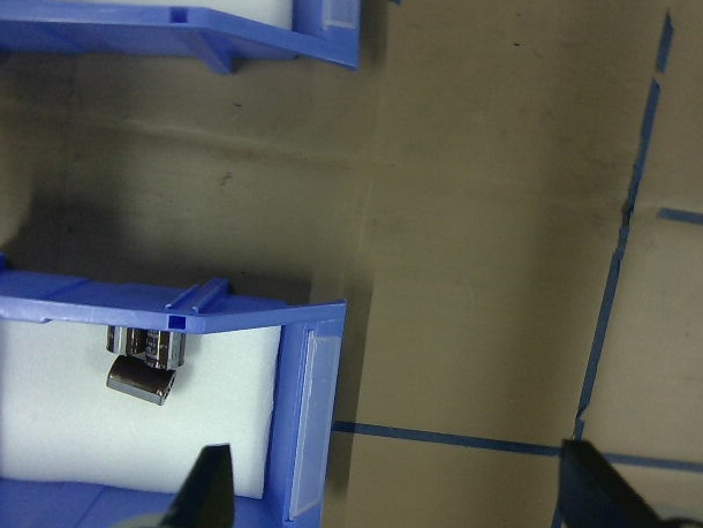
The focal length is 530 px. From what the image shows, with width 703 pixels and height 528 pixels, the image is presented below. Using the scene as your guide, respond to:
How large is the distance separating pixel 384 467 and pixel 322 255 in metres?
0.208

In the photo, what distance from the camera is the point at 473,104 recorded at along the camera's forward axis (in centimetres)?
45.4

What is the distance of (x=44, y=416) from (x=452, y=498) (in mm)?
370

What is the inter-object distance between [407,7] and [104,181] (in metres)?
0.293

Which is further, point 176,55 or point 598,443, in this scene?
point 598,443

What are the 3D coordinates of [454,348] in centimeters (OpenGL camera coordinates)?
(9.4, -7.7, -48.6)

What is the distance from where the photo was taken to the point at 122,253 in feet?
1.513

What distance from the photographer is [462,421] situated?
0.497 meters

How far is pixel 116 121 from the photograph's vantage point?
17.50 inches

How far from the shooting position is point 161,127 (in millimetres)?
447

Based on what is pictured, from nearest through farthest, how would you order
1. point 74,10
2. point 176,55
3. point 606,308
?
point 74,10
point 176,55
point 606,308

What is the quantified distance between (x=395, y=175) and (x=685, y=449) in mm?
384

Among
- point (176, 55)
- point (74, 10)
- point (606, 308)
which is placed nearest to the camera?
point (74, 10)

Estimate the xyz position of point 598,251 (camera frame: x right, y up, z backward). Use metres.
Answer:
(0.223, 0.011, -0.478)

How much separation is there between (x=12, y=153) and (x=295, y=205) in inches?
9.41

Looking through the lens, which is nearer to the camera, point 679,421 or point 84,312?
point 84,312

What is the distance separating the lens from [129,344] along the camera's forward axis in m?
0.407

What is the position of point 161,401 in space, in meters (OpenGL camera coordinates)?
(-0.151, -0.110, -0.426)

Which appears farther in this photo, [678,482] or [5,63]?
[678,482]

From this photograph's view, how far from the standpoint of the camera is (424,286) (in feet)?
1.562

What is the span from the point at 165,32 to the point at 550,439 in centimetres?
46.6

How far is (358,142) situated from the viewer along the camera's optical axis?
455 millimetres

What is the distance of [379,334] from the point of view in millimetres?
481
